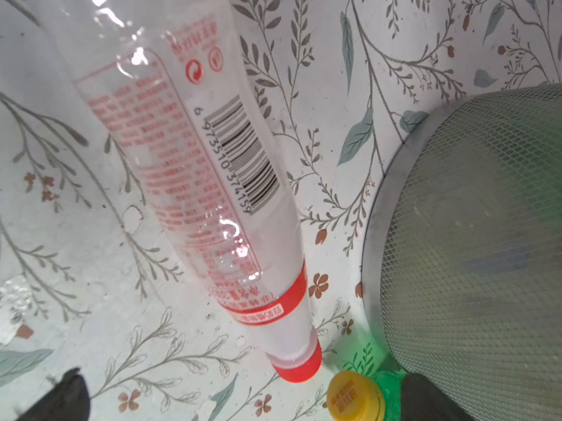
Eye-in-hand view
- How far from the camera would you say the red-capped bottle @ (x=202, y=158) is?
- Roughly 10 centimeters from the viewpoint.
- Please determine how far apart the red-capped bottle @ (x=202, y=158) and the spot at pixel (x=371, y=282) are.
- About 17 centimeters apart.
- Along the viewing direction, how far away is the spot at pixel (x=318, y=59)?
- It's roughly 18 centimeters from the lens.
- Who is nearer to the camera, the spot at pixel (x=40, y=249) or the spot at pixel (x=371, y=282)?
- the spot at pixel (x=40, y=249)
